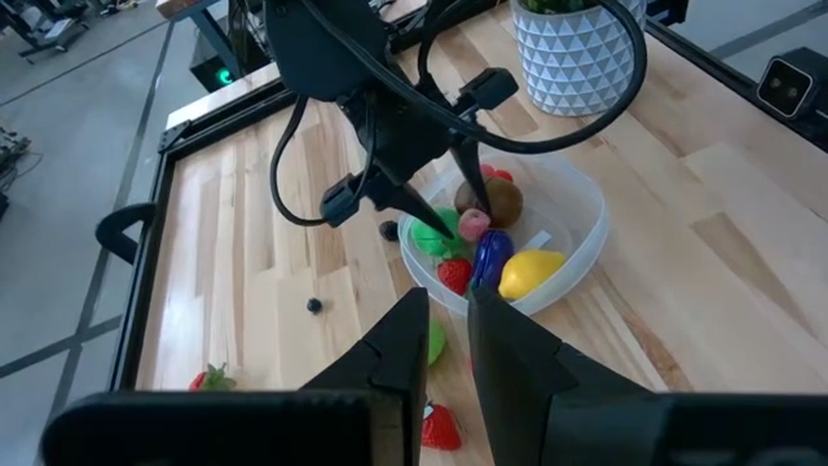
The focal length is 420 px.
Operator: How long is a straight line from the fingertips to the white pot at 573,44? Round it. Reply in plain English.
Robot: I'd put it at 39cm.
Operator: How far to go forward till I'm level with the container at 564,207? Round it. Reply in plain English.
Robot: 30cm or so.
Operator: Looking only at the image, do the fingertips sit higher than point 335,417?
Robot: Yes.
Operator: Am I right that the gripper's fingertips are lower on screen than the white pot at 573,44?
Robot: Yes.
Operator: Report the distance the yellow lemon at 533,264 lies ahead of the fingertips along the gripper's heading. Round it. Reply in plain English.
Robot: 21cm.
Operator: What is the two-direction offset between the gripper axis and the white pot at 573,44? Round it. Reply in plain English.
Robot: It's 14cm right and 9cm up in the gripper's frame.
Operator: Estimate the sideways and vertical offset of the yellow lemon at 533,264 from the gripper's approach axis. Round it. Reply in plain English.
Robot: Shift 8cm right and 8cm down.
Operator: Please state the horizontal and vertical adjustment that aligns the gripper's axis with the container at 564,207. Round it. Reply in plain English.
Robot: To line the gripper up with the container at 564,207 in its own frame, it should move 14cm right and 6cm down.
